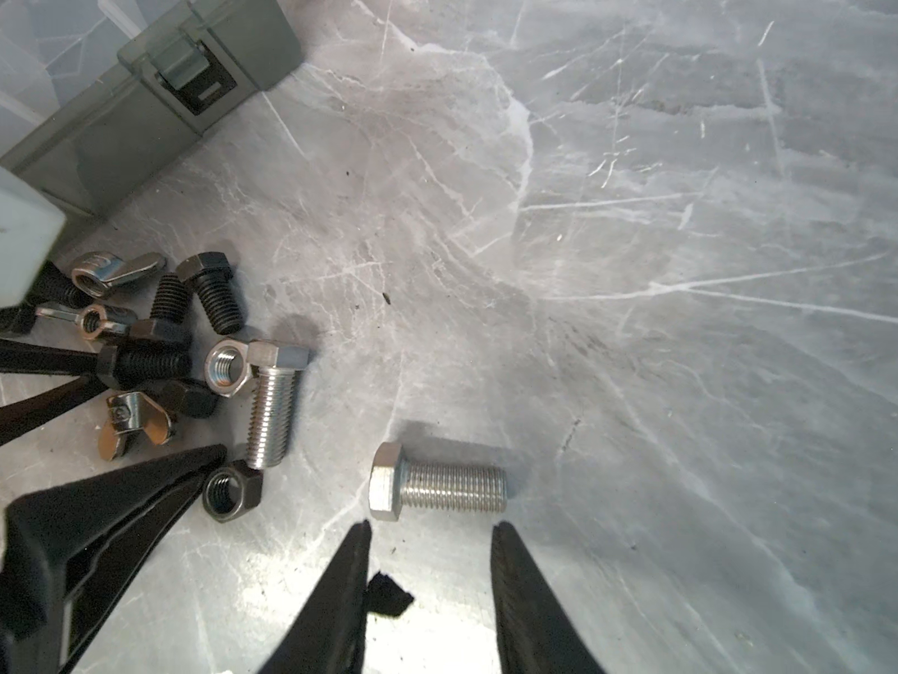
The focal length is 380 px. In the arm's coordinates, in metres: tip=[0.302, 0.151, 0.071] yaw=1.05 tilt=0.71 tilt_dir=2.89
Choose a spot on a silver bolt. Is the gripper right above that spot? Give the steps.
Silver bolt: at (404, 483)
Where the gripper would land: (454, 503)
Error right in the picture ≈ -0.017 m
Error up in the picture ≈ 0.006 m
Picture right, in the arm's axes = (cos(yaw), sin(yaw)) = (cos(1.05), sin(1.05)) = (0.498, 0.867)
Picture up, in the arm's axes = (-sin(yaw), cos(yaw)) = (-0.867, 0.498)
Move = error right × picture right + error up × picture up = -0.017 × (0.498, 0.867) + 0.006 × (-0.867, 0.498) = (-0.014, -0.012) m
New position = tip + move = (0.302, 0.151) + (-0.014, -0.012) = (0.288, 0.139) m
Distance to move = √((-0.014)² + (-0.012)²) = 0.018 m
Lined up (within 0.02 m)? 0.018 < 0.02, so yes
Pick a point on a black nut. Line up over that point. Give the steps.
Black nut: at (232, 495)
Where the gripper would land: (454, 503)
Error right in the picture ≈ -0.100 m
Error up in the picture ≈ -0.003 m
Picture right, in the arm's axes = (cos(yaw), sin(yaw)) = (cos(1.05), sin(1.05)) = (0.498, 0.867)
Picture up, in the arm's axes = (-sin(yaw), cos(yaw)) = (-0.867, 0.498)
Move = error right × picture right + error up × picture up = -0.100 × (0.498, 0.867) + (-0.003) × (-0.867, 0.498) = (-0.047, -0.088) m
New position = tip + move = (0.302, 0.151) + (-0.047, -0.088) = (0.255, 0.063) m
Distance to move = √((-0.047)² + (-0.088)²) = 0.100 m
Lined up before the move (within 0.02 m)? 0.100 ≥ 0.02, so no
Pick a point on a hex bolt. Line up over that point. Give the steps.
Hex bolt: at (205, 272)
Where the gripper would land: (454, 503)
Error right in the picture ≈ -0.112 m
Error up in the picture ≈ 0.089 m
Picture right, in the arm's axes = (cos(yaw), sin(yaw)) = (cos(1.05), sin(1.05)) = (0.498, 0.867)
Picture up, in the arm's axes = (-sin(yaw), cos(yaw)) = (-0.867, 0.498)
Move = error right × picture right + error up × picture up = -0.112 × (0.498, 0.867) + 0.089 × (-0.867, 0.498) = (-0.133, -0.053) m
New position = tip + move = (0.302, 0.151) + (-0.133, -0.053) = (0.169, 0.098) m
Distance to move = √((-0.133)² + (-0.053)²) = 0.143 m
Lined up before the move (within 0.02 m)? 0.143 ≥ 0.02, so no
